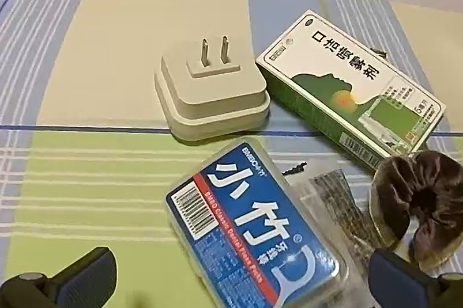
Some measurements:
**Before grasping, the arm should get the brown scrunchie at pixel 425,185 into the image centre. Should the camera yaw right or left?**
Right.

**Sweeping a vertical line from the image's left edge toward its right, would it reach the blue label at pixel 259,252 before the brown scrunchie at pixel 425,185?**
Yes.

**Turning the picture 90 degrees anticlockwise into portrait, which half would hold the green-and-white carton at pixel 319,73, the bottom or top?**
Top.

